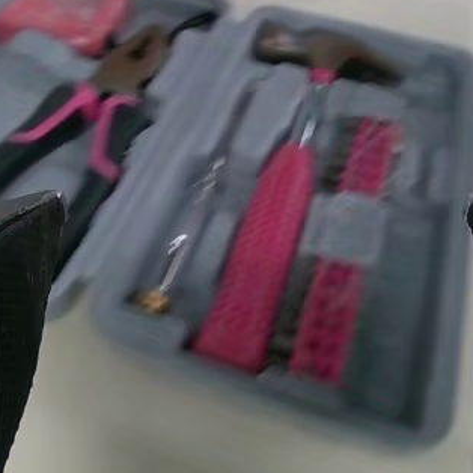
- Does the pink tape measure fall short of being as far from the camera as the pink bit strip?
- No.
- Suppose one were moved onto the camera's line of sight to the other, both keeping their distances. Which of the pink tape measure or the pink bit strip would do the blocking?
- The pink bit strip.
- If I'm facing the camera, should I look to my right or left of the pink tape measure to find the pink bit strip?
- Left.
- Imagine arms parked at each side of the frame. Which arm, right or left, would need to stretch less to reach the pink bit strip?
- Right.
- A scanner reads this picture one horizontal line at a time, beginning with the top line. Which of the pink bit strip or the pink tape measure does it reach first?
- The pink tape measure.
